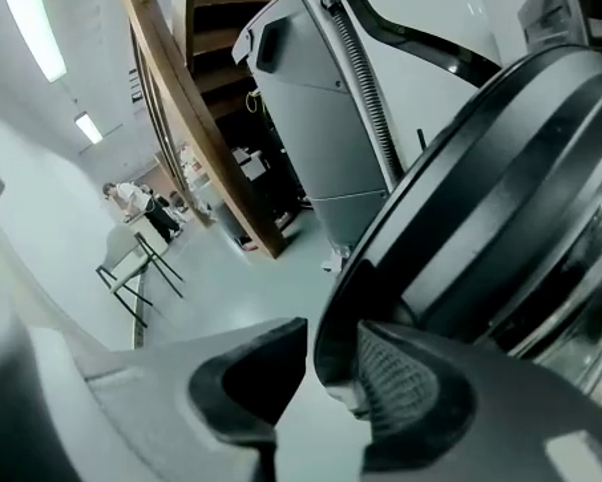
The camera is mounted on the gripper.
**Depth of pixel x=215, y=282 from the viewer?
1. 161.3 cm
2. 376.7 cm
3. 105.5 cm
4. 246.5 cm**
1. 161.3 cm

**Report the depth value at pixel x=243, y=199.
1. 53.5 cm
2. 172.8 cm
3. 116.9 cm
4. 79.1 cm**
3. 116.9 cm

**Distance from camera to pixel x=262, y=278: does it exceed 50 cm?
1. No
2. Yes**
2. Yes

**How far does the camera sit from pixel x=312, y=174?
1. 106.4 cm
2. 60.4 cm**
2. 60.4 cm

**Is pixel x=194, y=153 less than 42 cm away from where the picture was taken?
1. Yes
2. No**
2. No

